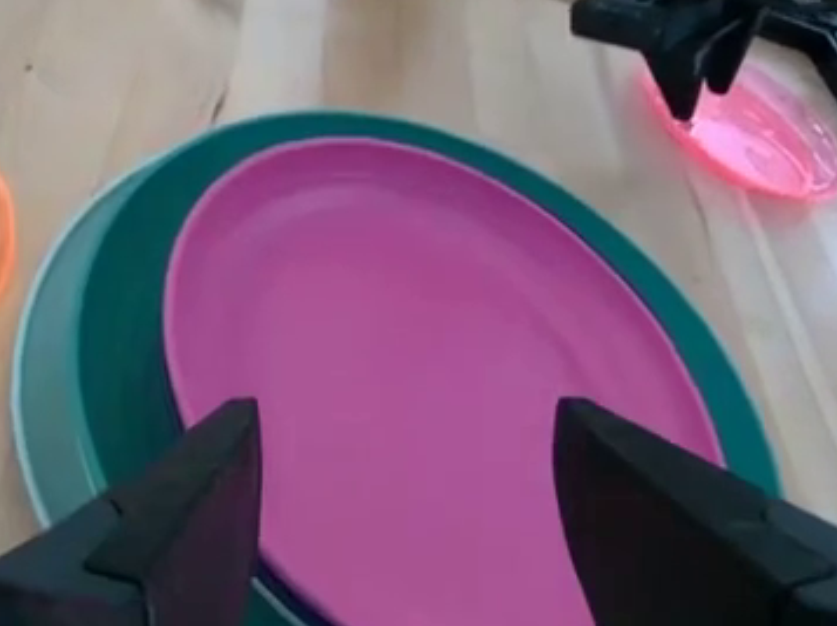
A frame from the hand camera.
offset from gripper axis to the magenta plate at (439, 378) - right by 2 cm, down by 4 cm
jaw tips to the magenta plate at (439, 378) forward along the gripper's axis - 12 cm
